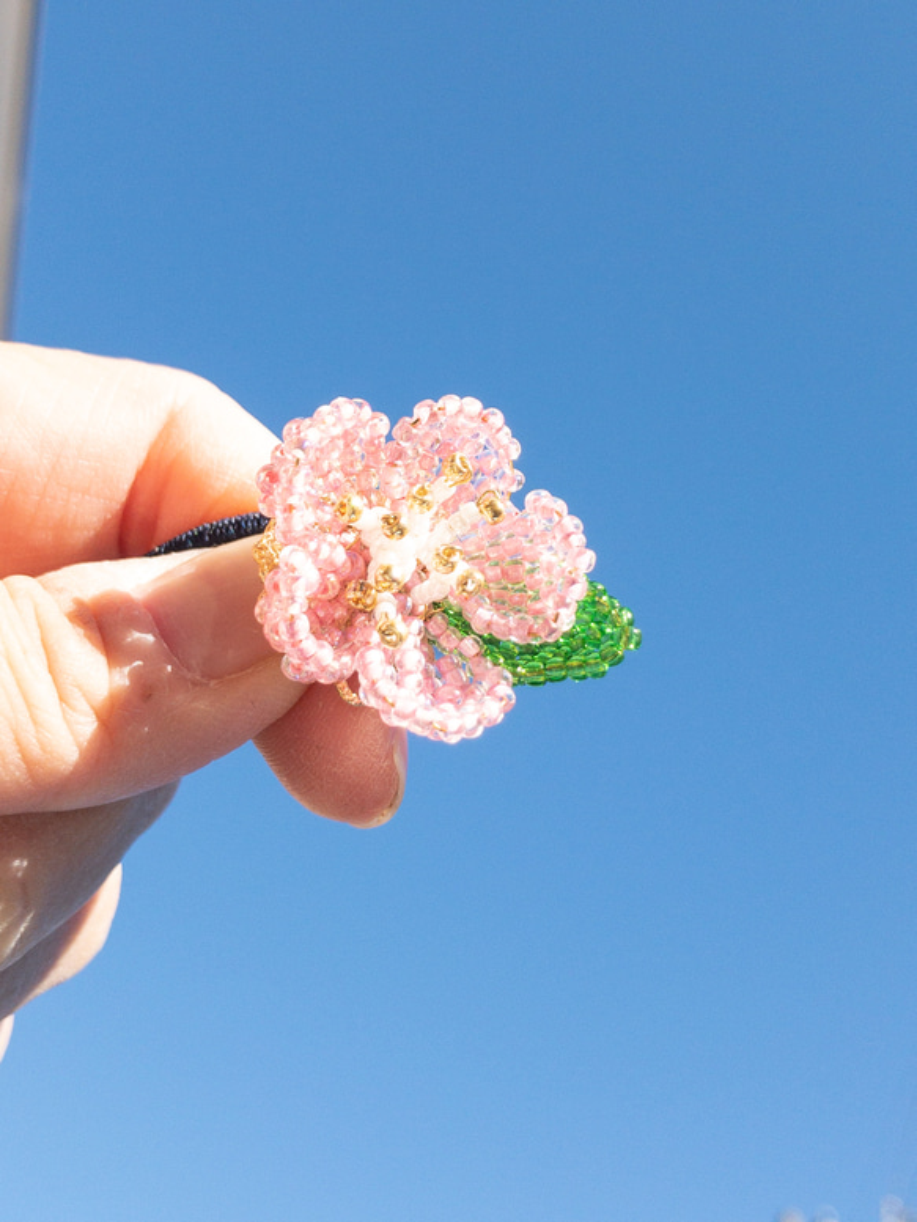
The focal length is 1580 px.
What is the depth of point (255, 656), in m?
0.167
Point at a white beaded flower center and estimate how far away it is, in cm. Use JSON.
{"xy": [414, 552], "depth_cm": 15.7}
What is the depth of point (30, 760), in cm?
15.9
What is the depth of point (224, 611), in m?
0.164
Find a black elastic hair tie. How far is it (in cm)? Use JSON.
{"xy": [214, 533], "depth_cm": 17.6}
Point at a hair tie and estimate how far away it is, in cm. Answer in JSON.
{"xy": [423, 565], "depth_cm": 15.8}
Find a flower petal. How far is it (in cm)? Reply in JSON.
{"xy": [434, 684], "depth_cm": 15.9}
